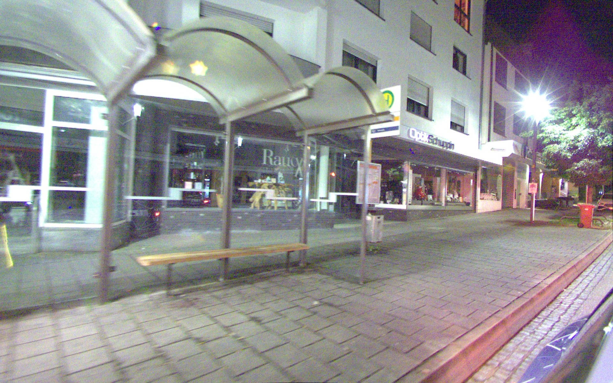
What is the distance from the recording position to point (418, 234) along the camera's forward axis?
9.26m

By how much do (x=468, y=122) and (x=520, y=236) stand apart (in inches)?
381

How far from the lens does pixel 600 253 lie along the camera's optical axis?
24.3 ft

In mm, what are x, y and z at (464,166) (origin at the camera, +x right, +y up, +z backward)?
(8601, 1117, -16866)

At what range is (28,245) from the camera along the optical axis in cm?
590

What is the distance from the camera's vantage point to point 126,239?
283 inches

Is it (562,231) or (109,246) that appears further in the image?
(562,231)

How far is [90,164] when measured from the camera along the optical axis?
6.40m

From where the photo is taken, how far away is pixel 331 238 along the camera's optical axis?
8.34 m

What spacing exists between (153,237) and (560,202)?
28.0m

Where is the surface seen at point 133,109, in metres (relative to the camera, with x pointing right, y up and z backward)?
(-4.04, 1.81, -7.60)

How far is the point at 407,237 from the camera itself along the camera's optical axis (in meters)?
8.80

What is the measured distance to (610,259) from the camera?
7008mm

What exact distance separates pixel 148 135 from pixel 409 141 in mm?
8466

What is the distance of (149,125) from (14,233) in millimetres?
3701

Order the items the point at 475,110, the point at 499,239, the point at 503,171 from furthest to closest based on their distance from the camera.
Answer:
the point at 503,171 → the point at 475,110 → the point at 499,239

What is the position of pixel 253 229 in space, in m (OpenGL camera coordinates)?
(-1.42, -1.17, -9.22)

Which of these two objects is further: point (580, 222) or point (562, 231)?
point (580, 222)

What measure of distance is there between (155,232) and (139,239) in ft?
2.61

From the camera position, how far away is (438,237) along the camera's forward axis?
28.4ft

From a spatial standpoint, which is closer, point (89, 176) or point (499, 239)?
point (89, 176)

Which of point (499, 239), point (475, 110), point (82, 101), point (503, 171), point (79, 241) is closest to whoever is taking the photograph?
point (79, 241)

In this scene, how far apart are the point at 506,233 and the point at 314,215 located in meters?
5.85
